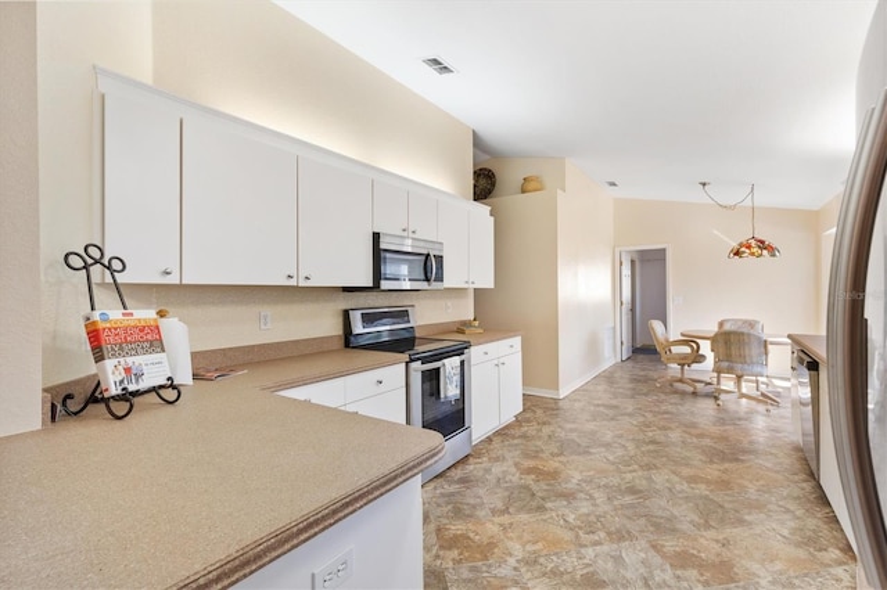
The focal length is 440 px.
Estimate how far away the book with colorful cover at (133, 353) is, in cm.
141.4
